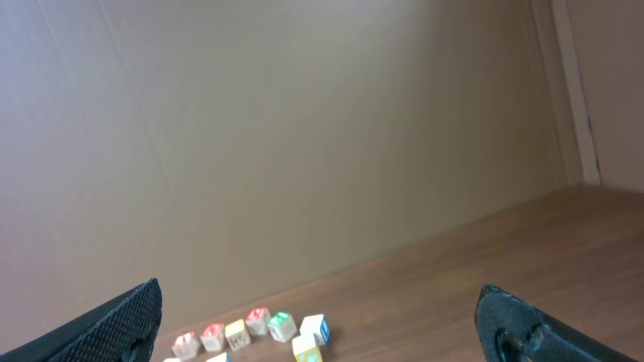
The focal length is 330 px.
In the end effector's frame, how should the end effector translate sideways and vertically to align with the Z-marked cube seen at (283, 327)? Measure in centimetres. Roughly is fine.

6 centimetres to the left and 34 centimetres down

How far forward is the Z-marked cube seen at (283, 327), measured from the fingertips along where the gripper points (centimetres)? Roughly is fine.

28 centimetres

